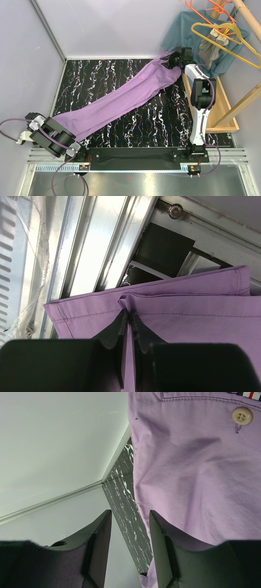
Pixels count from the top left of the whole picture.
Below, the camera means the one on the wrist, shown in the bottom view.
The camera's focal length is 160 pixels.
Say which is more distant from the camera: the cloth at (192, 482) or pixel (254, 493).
The cloth at (192, 482).
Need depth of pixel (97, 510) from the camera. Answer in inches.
About 35.2 inches.
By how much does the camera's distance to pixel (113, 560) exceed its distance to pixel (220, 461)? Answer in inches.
About 28.6 inches.
